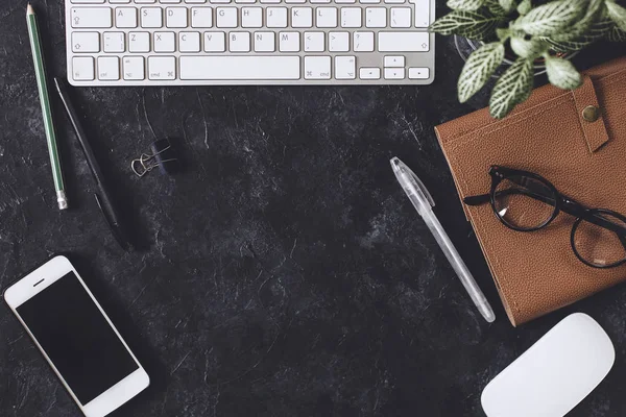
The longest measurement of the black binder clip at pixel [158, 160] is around 3.6 cm.
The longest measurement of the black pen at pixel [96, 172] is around 14.1 cm.
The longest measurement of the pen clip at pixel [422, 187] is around 3.8 cm.
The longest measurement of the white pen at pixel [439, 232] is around 14.5 cm.
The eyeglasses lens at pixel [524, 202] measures 4.6 cm across.
